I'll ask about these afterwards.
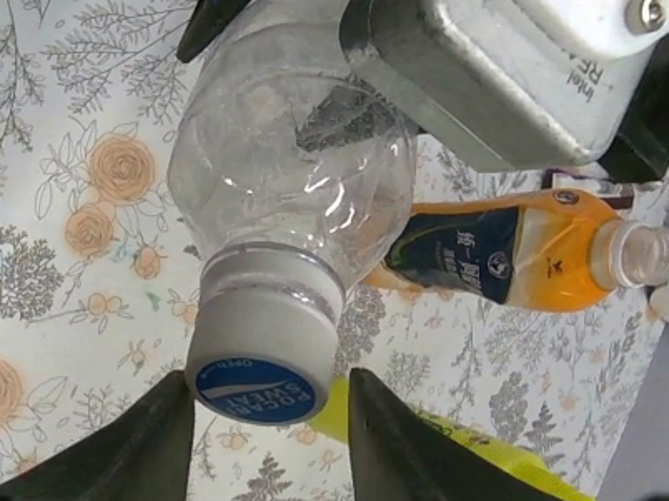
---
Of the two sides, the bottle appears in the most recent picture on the right.
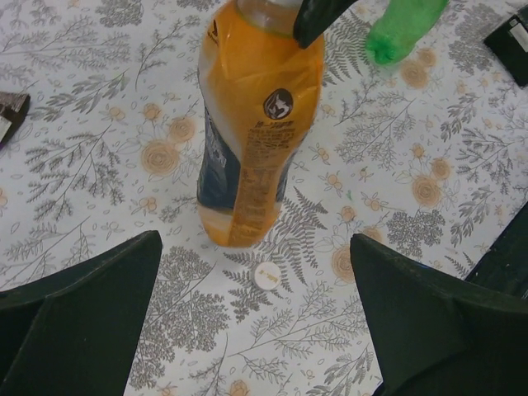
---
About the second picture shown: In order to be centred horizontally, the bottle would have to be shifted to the left.
